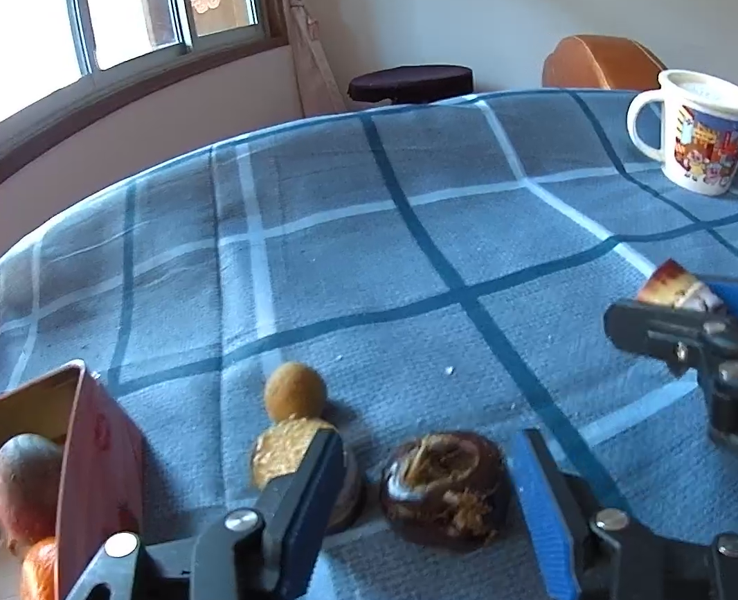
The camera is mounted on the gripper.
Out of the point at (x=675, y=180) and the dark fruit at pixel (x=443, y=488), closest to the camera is the dark fruit at pixel (x=443, y=488).
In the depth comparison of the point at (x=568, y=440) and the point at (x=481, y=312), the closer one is the point at (x=568, y=440).
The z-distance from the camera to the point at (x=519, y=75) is 201.7 cm.
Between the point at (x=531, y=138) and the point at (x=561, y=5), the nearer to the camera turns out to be the point at (x=531, y=138).
